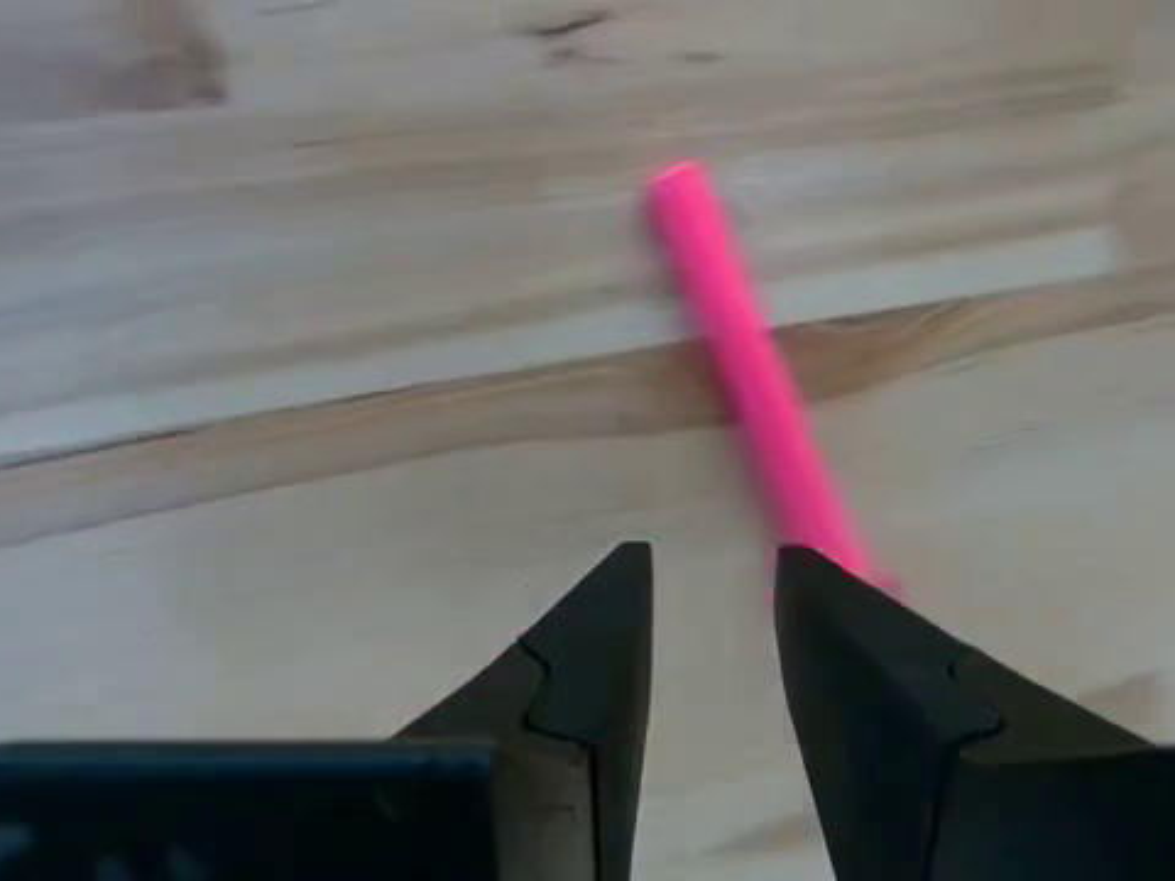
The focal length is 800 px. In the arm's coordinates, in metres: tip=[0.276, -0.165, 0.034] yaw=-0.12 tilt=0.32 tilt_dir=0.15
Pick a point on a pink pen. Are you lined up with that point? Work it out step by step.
Pink pen: pixel (681, 197)
Where the gripper would land: (649, 506)
Gap right in the image ≈ 0.005 m
Gap up in the image ≈ 0.052 m
Image right, in the arm's axes = (cos(yaw), sin(yaw)) = (cos(-0.12), sin(-0.12)) = (0.993, -0.120)
Image up, in the arm's axes = (-sin(yaw), cos(yaw)) = (0.120, 0.993)
Move = gap right × image right + gap up × image up = 0.005 × (0.993, -0.120) + 0.052 × (0.120, 0.993) = (0.011, 0.051) m
New position = tip + move = (0.276, -0.165) + (0.011, 0.051) = (0.287, -0.114) m
Distance to move = √(0.011² + 0.051²) = 0.052 m
Lined up (within 0.02 m)? 0.052 ≥ 0.02, so no
